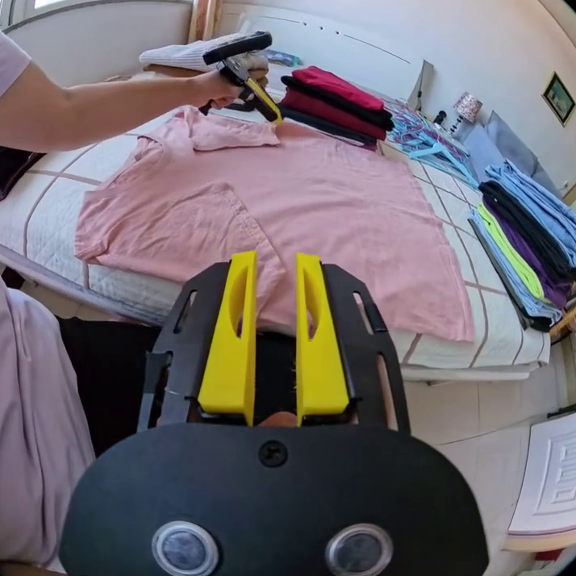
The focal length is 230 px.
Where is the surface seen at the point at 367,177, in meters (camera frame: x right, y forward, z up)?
(0.189, 0.482, 0.259)

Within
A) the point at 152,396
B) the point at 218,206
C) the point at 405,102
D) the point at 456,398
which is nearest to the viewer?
the point at 152,396

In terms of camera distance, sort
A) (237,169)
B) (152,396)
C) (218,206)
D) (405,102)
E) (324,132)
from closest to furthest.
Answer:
(152,396) → (218,206) → (237,169) → (324,132) → (405,102)

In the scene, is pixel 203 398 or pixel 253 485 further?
pixel 203 398

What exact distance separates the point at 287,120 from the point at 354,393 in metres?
0.707

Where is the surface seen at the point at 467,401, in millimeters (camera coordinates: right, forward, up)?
(1038, 966, -647)

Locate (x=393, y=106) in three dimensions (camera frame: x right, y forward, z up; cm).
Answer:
(48.8, 77.0, 82.3)

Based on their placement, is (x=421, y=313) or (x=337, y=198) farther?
(x=337, y=198)

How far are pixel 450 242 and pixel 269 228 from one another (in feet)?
1.420

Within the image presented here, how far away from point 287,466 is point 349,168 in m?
0.569

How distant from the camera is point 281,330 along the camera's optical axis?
31.7 centimetres

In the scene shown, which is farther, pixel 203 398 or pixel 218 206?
pixel 218 206

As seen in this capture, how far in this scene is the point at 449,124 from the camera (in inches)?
60.96

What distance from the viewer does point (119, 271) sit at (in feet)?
0.910

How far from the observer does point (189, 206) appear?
0.310 metres

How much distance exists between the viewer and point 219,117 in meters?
0.457

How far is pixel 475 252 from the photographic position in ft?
1.556

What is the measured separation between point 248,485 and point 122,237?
349 millimetres

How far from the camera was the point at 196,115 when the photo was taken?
1.474 feet

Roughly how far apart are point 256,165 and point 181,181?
14.8cm

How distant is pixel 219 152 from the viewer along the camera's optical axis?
1.312 feet

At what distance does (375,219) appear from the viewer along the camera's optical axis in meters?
0.402

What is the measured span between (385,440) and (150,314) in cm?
36.4
